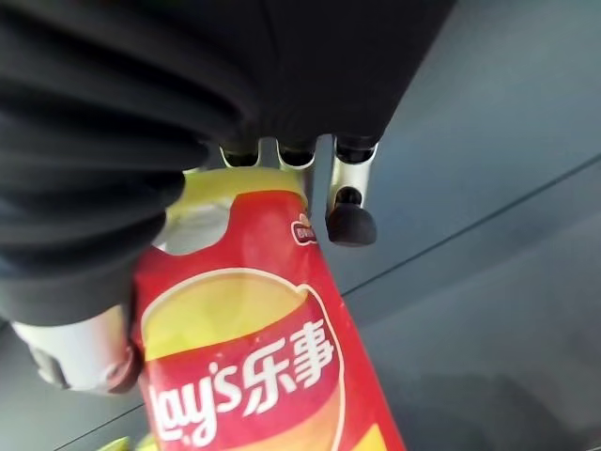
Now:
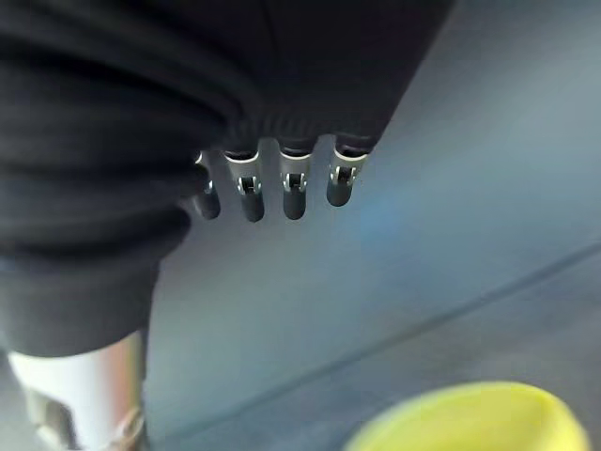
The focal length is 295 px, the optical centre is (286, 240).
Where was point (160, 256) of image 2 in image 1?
on the gripper
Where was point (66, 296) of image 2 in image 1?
on the gripper
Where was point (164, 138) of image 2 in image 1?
on the gripper
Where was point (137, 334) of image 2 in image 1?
on the gripper
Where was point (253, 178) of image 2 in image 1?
moved
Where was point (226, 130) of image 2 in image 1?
on the gripper
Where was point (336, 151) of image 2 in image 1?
on the gripper
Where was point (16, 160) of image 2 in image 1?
on the gripper
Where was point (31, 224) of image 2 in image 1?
on the gripper
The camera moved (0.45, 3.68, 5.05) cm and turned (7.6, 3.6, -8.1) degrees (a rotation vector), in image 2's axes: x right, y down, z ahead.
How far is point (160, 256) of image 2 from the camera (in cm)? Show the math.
Same point in image 1: it moves with the camera, so can't triangulate
Estimated depth ≈ 7.3 cm
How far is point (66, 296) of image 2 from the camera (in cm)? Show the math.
Same point in image 1: it moves with the camera, so can't triangulate
Estimated depth ≈ 6.3 cm
